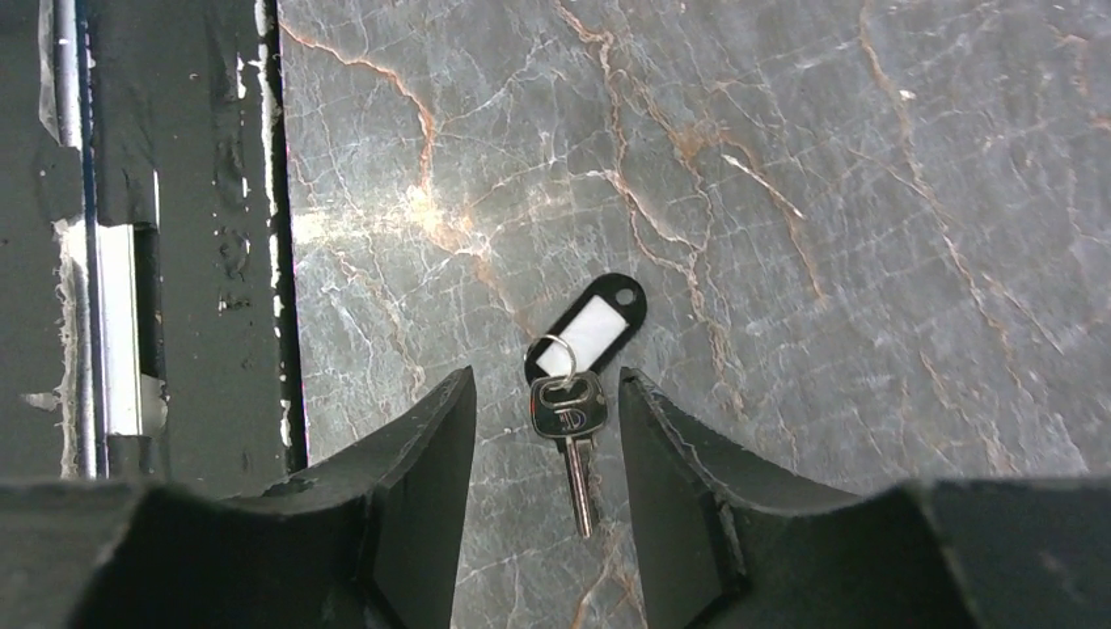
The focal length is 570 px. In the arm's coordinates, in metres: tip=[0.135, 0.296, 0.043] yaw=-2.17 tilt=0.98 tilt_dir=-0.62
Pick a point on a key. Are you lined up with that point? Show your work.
Key: at (569, 412)
Spot straight below the gripper: (545, 377)
Error right in the picture ≈ 0.007 m
Error up in the picture ≈ -0.011 m
Picture right, in the arm's axes = (cos(yaw), sin(yaw)) = (cos(-2.17), sin(-2.17)) = (-0.564, -0.826)
Picture up, in the arm's axes = (-sin(yaw), cos(yaw)) = (0.826, -0.564)
Move = error right × picture right + error up × picture up = 0.007 × (-0.564, -0.826) + (-0.011) × (0.826, -0.564) = (-0.013, 0.000) m
Goal = tip + move = (0.135, 0.296) + (-0.013, 0.000) = (0.122, 0.296) m
Distance to move = √((-0.013)² + 0.000²) = 0.013 m
Lined up (within 0.02 m)? 0.013 < 0.02, so yes
